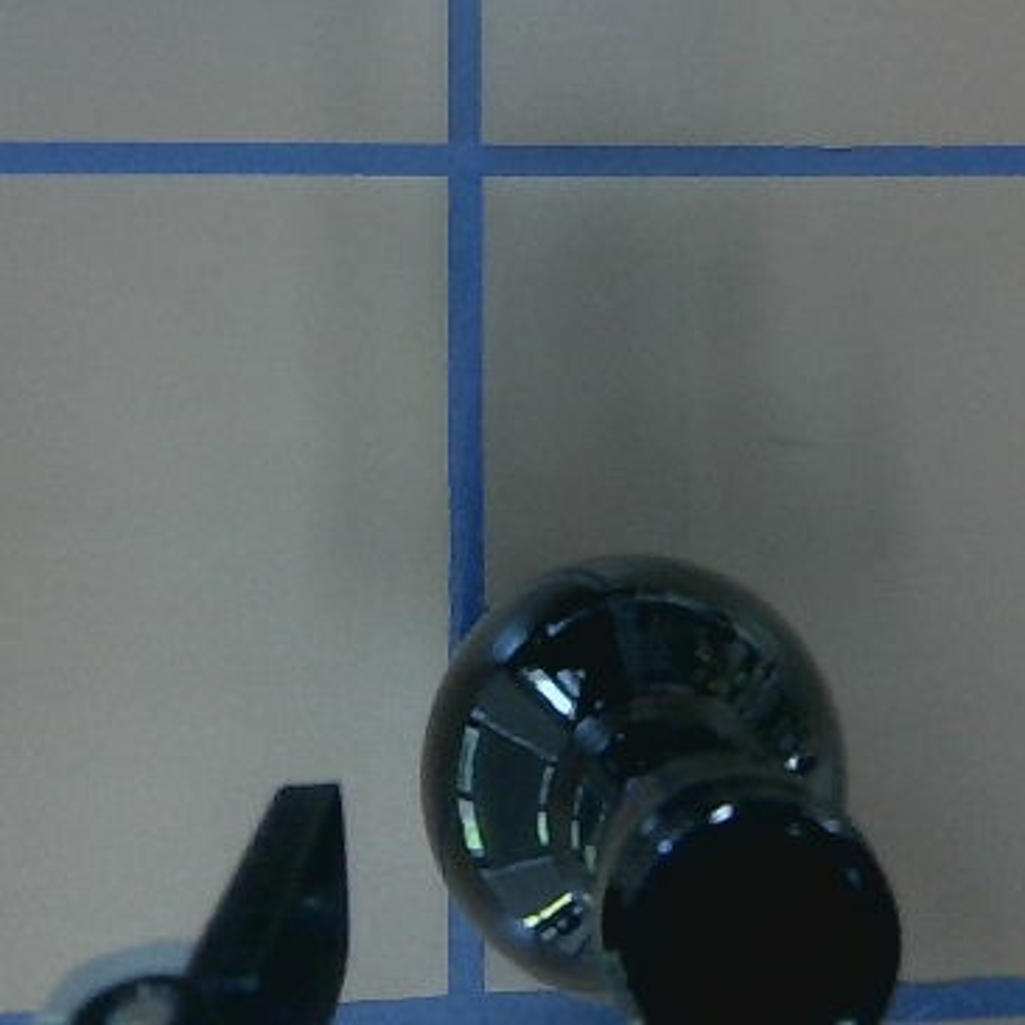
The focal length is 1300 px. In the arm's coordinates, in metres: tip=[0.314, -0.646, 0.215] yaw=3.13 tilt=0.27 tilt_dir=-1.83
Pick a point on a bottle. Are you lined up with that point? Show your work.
Bottle: at (642, 830)
Where the gripper would land: (690, 822)
Offset right in the image ≈ -0.009 m
Offset up in the image ≈ 0.006 m
Image right, in the arm's axes = (cos(yaw), sin(yaw)) = (cos(3.13), sin(3.13)) = (-1.000, 0.012)
Image up, in the arm's axes = (-sin(yaw), cos(yaw)) = (-0.012, -1.000)
Move = offset right · image right + offset up · image up = -0.009 · (-1.000, 0.012) + 0.006 · (-0.012, -1.000) = (0.009, -0.006) m
Goal = tip + move = (0.314, -0.646) + (0.009, -0.006) = (0.323, -0.652) m
Distance to move = √(0.009² + (-0.006)²) = 0.011 m
Lined up (within 0.02 m)? 0.011 < 0.02, so yes
